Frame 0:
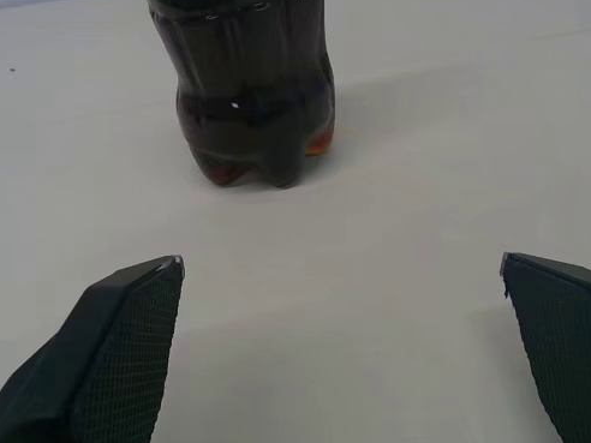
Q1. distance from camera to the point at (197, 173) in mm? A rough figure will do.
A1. 221

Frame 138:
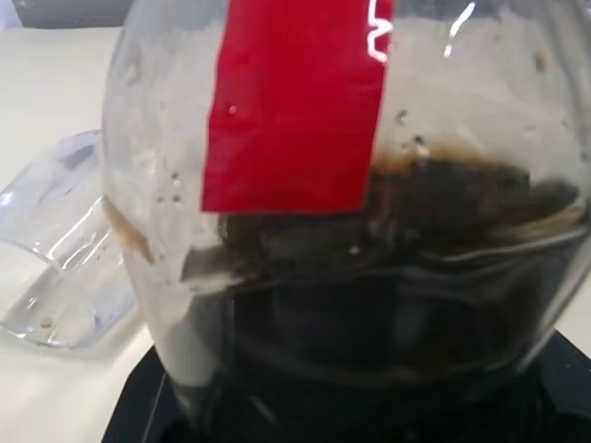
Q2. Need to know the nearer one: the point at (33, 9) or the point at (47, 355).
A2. point at (47, 355)

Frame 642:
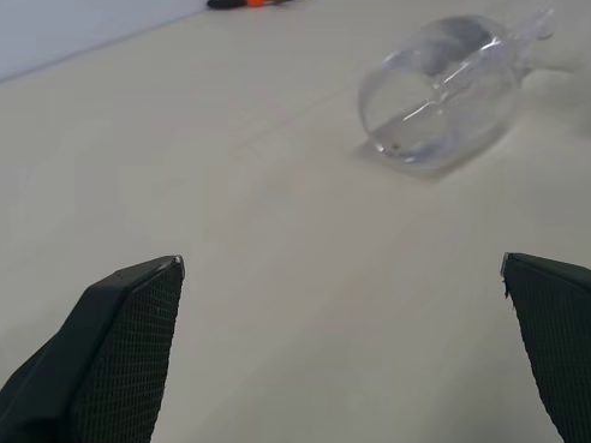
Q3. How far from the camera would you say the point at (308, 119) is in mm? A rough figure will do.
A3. 355

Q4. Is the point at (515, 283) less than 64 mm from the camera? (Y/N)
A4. N.

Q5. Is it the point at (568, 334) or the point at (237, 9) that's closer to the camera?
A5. point at (568, 334)

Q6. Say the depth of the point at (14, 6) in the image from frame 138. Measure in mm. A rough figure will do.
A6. 817

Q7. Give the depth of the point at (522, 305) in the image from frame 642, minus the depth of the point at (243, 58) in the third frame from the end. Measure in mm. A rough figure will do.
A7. -74

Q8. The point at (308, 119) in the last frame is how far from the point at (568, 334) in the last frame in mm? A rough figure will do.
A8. 297

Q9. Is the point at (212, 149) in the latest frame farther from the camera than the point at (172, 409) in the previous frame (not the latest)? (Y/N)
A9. Y.

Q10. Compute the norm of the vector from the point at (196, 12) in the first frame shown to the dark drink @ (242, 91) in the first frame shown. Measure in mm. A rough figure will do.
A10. 30

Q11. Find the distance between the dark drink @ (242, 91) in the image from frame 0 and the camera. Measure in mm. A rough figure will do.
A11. 173

